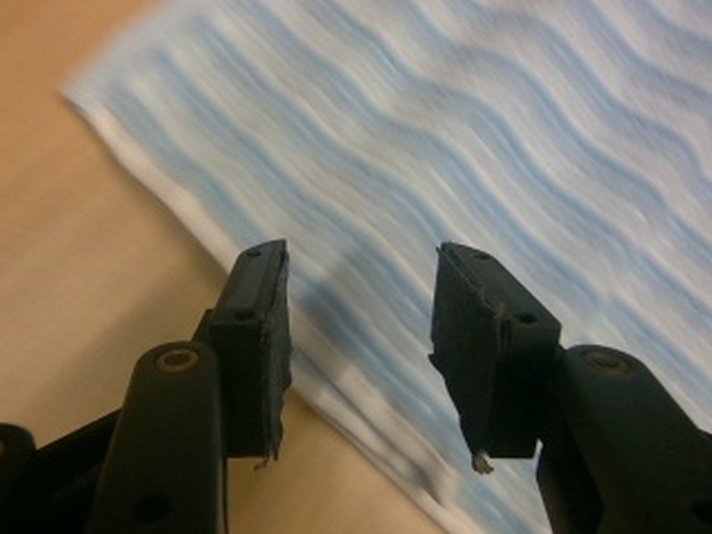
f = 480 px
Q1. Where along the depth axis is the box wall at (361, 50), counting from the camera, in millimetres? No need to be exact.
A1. I don't see the box wall anywhere in the frame.

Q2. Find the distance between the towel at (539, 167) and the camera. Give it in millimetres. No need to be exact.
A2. 173 mm.

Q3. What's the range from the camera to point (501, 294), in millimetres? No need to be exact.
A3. 84 mm from the camera.

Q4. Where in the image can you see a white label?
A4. I don't see the white label anywhere in the frame.

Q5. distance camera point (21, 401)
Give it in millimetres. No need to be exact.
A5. I'd say 135 mm.

